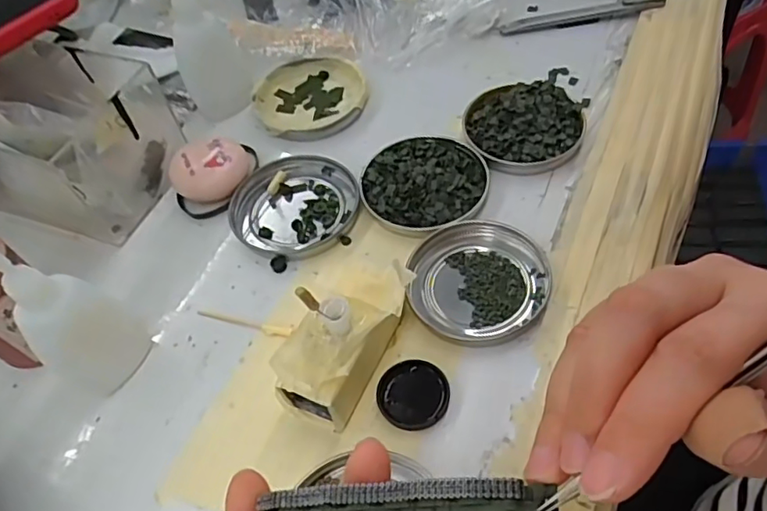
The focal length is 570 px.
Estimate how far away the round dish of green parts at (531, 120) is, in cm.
38.4
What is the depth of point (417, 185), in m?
0.353
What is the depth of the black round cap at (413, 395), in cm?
29.0
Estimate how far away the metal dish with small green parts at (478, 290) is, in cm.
32.3
